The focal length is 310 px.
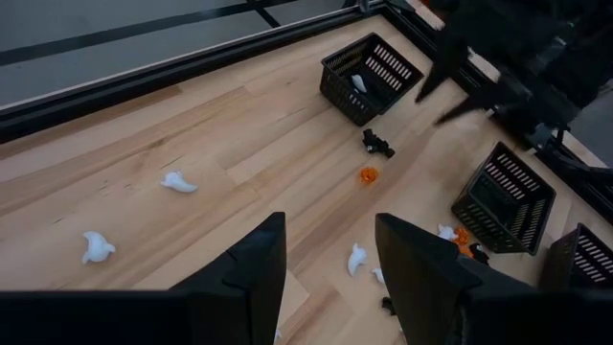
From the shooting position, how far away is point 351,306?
32.4 centimetres

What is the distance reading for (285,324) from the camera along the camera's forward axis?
292mm

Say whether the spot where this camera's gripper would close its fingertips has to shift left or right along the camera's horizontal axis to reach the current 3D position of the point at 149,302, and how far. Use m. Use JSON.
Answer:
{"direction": "left", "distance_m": 0.028}

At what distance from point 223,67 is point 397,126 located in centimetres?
27.7

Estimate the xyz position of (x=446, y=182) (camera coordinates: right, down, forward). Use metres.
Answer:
(0.211, 0.011, 0.471)

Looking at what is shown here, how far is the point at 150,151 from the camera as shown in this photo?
0.331m

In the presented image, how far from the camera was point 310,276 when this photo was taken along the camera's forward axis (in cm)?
32.4

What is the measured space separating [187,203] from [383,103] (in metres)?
0.347

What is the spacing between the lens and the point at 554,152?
1.935 ft

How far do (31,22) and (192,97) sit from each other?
154.5cm

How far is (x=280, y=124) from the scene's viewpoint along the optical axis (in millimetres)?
413

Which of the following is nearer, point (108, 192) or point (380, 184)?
point (108, 192)

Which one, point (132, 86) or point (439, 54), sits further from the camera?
point (132, 86)

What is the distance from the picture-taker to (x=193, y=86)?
39.2cm

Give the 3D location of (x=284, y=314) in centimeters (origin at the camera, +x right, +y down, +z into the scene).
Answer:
(-2.3, 13.4, 29.6)

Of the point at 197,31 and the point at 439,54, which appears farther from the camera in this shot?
the point at 197,31

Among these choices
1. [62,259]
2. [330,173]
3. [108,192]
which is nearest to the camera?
[62,259]

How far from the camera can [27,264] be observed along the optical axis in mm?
247

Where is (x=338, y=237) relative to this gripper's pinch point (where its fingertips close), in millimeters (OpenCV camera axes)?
(24, 52, 249)

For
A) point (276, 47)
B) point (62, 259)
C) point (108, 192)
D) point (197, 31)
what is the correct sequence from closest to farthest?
point (62, 259), point (108, 192), point (276, 47), point (197, 31)

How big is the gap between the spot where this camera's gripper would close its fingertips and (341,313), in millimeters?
241

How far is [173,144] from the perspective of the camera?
344mm

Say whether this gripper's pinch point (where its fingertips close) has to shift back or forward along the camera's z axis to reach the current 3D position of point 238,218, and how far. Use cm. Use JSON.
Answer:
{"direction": "forward", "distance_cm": 21.9}

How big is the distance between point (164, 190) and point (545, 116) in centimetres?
36.0

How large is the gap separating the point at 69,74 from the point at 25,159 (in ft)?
4.318

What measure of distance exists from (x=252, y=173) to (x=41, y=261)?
20.2 centimetres

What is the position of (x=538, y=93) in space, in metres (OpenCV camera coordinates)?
(0.198, -0.070, 0.264)
